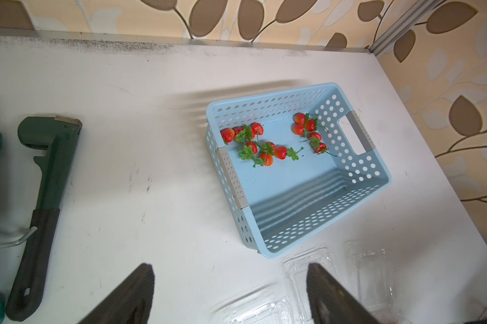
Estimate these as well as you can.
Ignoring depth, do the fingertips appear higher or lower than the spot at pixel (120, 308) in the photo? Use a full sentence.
In the photo, the fingertips appear higher than the spot at pixel (120, 308).

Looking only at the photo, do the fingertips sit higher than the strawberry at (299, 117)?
No.

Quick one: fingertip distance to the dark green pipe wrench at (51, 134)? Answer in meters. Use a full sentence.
The dark green pipe wrench at (51, 134) is located 0.295 meters from the end effector's fingertips.

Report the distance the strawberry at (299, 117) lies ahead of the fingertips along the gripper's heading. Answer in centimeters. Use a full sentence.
The approach-axis offset between the TCP and the strawberry at (299, 117) is 35.0 centimeters.

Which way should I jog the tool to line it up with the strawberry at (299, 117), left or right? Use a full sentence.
Horizontally, the strawberry at (299, 117) is offset from the gripper to the right.

